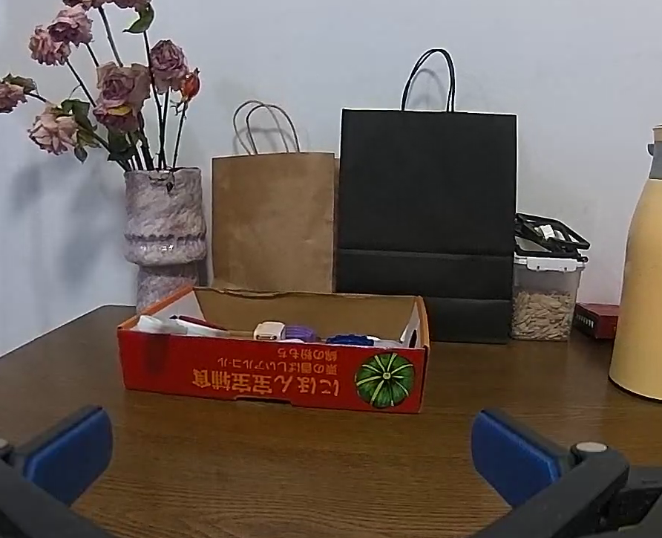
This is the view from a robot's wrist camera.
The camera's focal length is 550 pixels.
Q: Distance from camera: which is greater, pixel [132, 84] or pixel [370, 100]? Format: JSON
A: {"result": "pixel [370, 100]"}
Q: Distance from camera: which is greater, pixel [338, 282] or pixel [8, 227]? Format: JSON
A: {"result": "pixel [8, 227]"}
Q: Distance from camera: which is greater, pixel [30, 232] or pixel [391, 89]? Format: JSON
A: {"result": "pixel [30, 232]"}
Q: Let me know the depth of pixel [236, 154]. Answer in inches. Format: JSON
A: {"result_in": 36}
